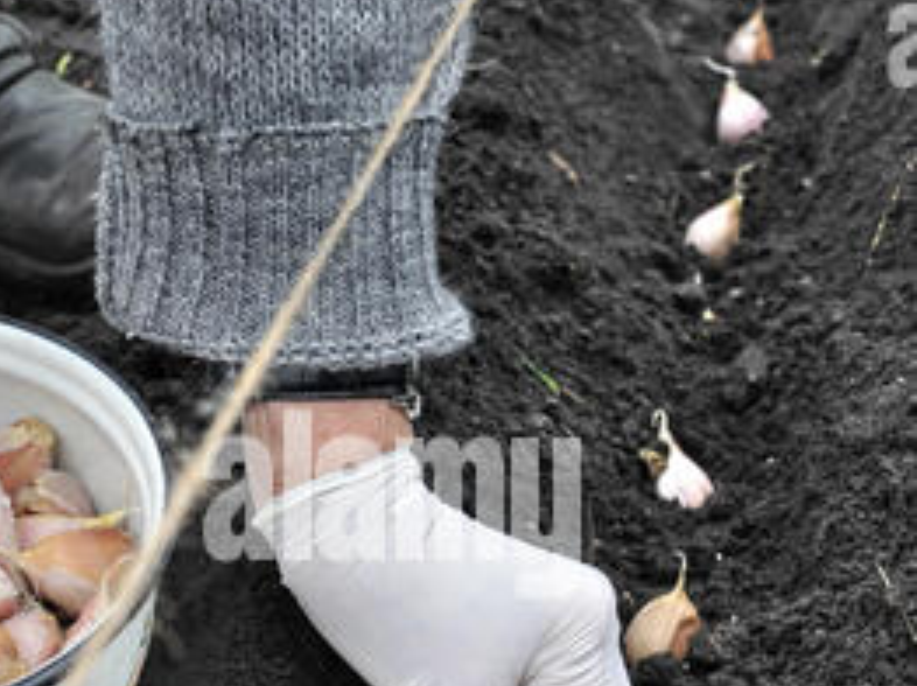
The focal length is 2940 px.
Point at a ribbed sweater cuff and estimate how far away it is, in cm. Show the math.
Position in the image: (260, 239)
Opposite edges: (103, 218), (435, 267)
Size in pixels = sqrt((435 - 103)^2 + (267 - 218)^2) = 336 px
Real size: about 10.3 cm
Distance from the camera = focal length * real size / size in pixels = 2940 * 10.3 / 336 = 90.1 cm
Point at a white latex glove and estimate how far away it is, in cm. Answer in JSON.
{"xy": [470, 656], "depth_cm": 95.5}
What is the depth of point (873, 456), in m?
1.046
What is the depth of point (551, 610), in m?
0.953
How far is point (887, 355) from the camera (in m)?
1.090
